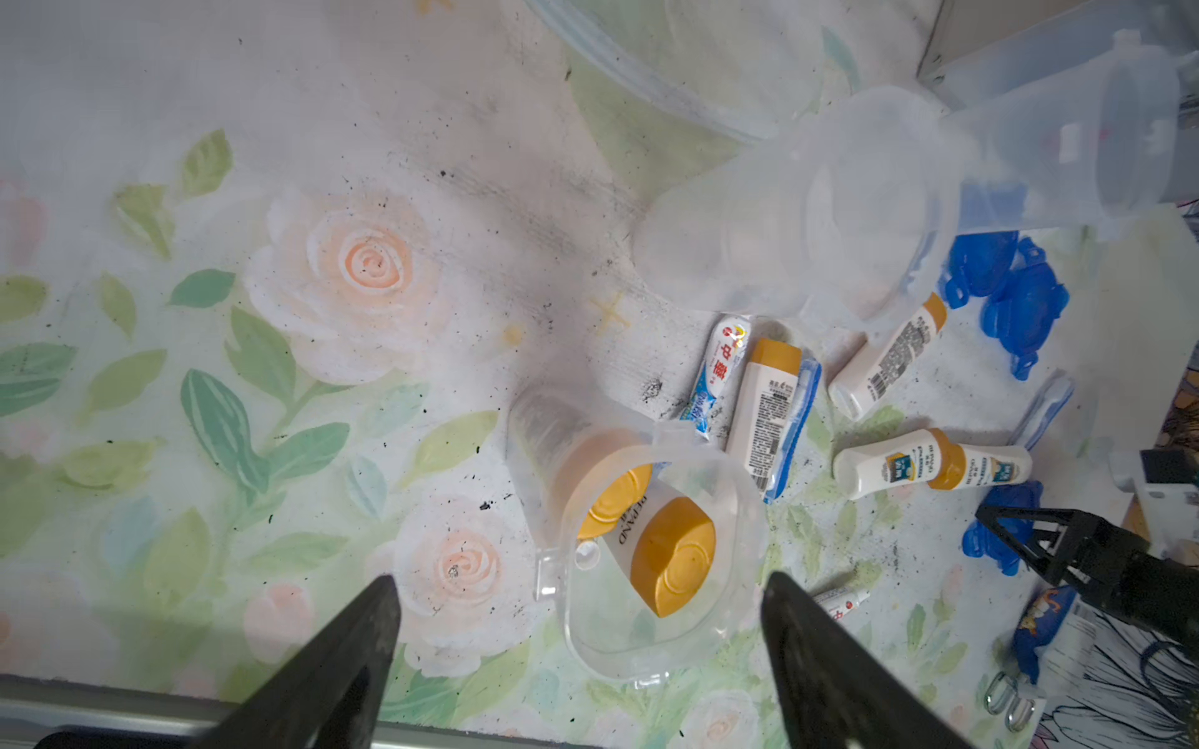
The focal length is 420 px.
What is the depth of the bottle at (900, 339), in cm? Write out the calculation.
Actual size ≈ 12.3 cm
Opposite edges: (838, 409), (939, 297)
Apparent size = √((939 - 838)² + (409 - 297)²) = 151 px
Depth = focal length × actual size / apparent size = 420 × 12.3 / 151 = 34.2 cm
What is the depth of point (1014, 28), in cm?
27.8
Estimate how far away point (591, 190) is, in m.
0.256
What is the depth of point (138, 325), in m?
0.192
